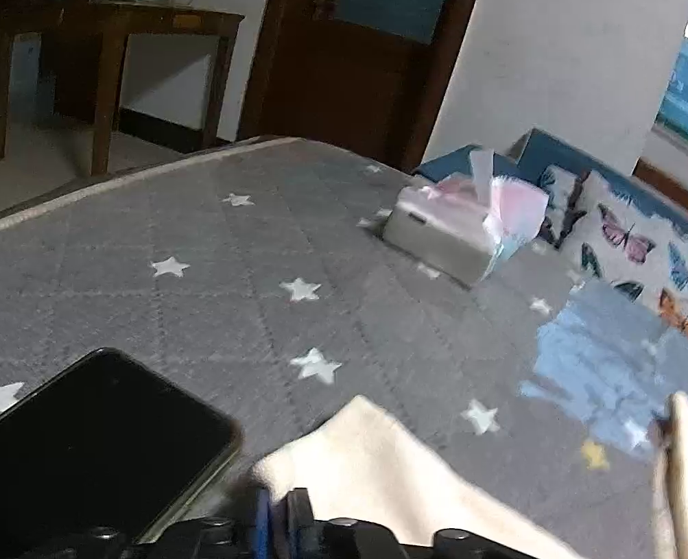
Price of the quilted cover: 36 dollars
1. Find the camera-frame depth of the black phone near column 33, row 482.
134 mm
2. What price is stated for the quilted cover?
36 dollars
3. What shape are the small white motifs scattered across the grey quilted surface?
Five-pointed stars
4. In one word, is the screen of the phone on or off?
Off
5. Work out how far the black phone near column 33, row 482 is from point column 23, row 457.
12 mm
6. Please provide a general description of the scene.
The photo shows an indoor room viewed across a grey quilted cover, on which a dark-screened phone, a cream cloth and a pack of tissues are resting. Pillows with a butterfly print lie on the right-hand side. A wooden table and a brown door are visible in the background.
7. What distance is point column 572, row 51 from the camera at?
1681 mm
